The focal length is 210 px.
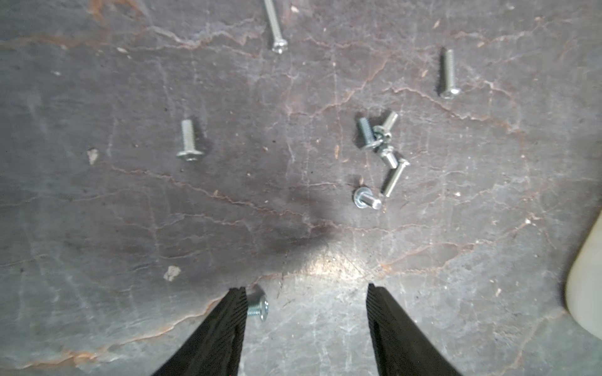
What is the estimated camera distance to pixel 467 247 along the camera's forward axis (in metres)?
0.144

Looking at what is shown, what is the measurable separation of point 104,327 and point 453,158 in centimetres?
20.5

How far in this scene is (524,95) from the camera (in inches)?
5.36

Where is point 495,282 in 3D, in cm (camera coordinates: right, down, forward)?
(14.3, 7.0, 15.6)

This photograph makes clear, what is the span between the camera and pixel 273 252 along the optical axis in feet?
0.367

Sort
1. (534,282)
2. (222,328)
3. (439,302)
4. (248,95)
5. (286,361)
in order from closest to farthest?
(222,328)
(248,95)
(286,361)
(439,302)
(534,282)

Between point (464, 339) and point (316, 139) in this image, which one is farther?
point (464, 339)

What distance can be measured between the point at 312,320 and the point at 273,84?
12.4cm

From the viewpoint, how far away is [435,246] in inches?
5.41

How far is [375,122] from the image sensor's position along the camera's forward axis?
115 millimetres

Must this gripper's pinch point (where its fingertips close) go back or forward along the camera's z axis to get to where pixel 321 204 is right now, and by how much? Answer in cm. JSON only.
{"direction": "forward", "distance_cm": 1.9}

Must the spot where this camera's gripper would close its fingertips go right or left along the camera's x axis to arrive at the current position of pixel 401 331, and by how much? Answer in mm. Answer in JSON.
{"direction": "right", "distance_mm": 31}

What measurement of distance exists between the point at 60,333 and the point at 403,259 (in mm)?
178

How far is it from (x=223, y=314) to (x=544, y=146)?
0.725 ft

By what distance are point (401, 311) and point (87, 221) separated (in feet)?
0.436

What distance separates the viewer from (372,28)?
10.7 centimetres

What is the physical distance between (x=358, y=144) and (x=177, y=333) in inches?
5.18

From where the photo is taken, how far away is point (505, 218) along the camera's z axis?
148 mm

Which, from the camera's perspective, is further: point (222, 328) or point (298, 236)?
point (298, 236)

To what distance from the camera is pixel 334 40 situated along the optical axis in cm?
10.4

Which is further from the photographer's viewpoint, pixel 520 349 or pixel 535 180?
pixel 520 349

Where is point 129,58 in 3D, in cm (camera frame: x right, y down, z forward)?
(-7.2, -4.8, 8.6)

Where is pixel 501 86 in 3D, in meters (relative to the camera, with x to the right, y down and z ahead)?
(0.124, -0.057, 0.131)

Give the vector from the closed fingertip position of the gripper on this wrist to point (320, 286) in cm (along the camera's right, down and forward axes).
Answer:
(1.0, 0.6, 2.6)

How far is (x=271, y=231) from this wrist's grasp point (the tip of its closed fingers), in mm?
35

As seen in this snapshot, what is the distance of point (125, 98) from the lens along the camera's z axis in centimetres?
8.8

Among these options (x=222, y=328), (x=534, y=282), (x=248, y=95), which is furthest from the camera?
(x=534, y=282)
